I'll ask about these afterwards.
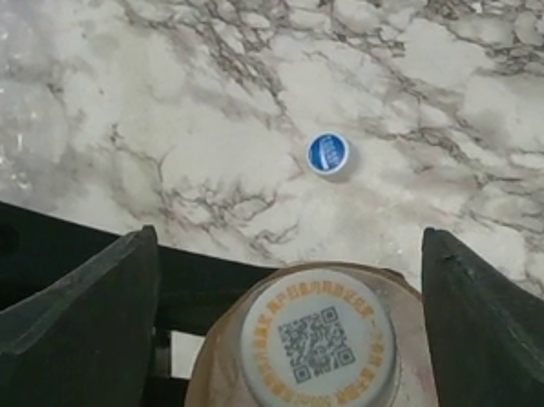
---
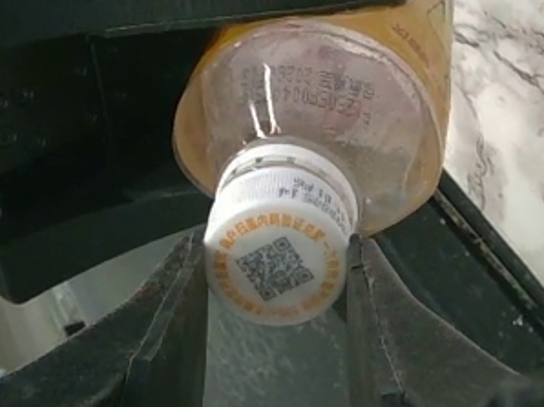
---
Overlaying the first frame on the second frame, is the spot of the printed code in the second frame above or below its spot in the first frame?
above

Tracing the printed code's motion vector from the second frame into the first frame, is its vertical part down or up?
down

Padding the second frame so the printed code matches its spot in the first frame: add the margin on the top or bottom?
top

